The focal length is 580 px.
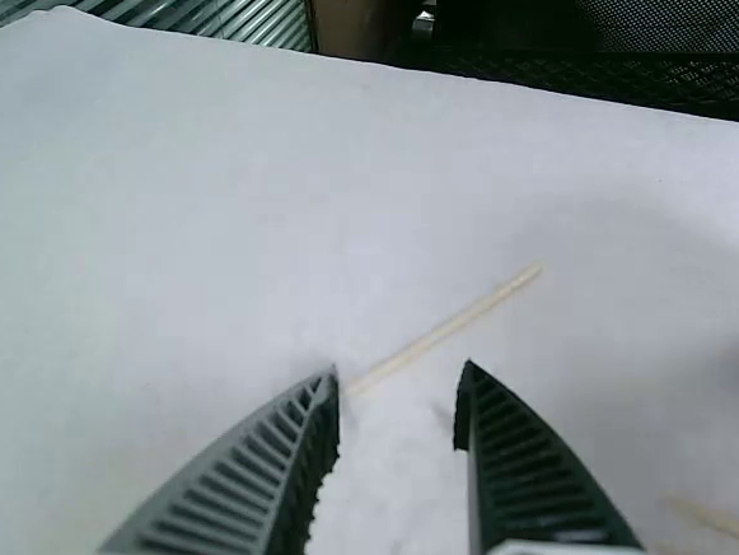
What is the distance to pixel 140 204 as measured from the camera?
307 millimetres

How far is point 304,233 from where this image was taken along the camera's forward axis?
0.297m

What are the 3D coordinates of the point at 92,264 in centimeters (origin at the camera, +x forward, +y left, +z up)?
(27.9, 13.5, 0.6)

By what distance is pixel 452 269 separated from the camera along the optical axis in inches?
11.11

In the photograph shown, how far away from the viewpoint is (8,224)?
292 millimetres

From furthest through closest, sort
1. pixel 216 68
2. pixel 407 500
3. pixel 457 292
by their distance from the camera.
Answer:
pixel 216 68, pixel 457 292, pixel 407 500

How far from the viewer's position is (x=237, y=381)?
0.241 meters

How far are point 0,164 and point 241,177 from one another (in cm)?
13.5

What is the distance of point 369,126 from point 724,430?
24.4cm

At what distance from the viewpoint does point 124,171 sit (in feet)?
1.065

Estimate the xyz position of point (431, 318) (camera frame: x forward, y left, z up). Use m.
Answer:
(0.263, -0.028, -0.019)

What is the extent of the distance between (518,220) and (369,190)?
0.082 m

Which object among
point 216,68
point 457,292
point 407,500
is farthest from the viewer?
point 216,68

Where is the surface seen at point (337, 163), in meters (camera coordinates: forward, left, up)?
(0.335, 0.019, 0.066)

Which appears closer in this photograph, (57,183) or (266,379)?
(266,379)

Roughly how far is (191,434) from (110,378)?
4.5 cm

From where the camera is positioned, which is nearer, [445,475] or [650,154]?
[445,475]

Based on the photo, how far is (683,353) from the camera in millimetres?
254

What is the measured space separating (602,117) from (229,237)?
24.4 centimetres

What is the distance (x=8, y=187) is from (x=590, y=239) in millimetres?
309

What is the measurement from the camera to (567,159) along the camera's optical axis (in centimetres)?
33.9

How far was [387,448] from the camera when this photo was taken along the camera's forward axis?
223 mm

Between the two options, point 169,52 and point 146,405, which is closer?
point 146,405
